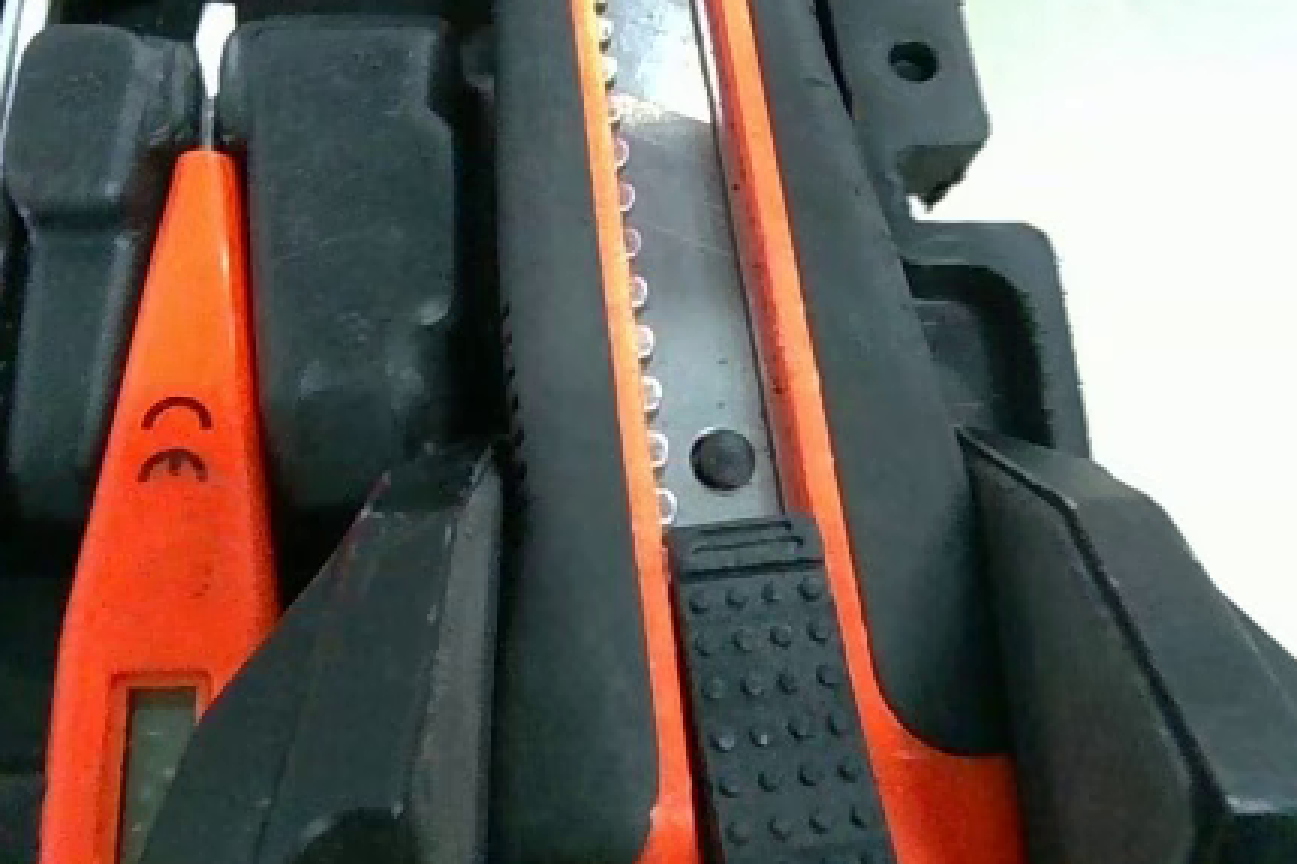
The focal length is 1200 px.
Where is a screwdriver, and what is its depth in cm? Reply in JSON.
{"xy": [173, 591], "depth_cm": 8.8}
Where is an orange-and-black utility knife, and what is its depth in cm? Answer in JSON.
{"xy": [756, 814], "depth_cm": 8.1}
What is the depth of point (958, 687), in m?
0.087
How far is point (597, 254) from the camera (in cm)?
10.2
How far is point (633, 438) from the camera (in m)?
0.095
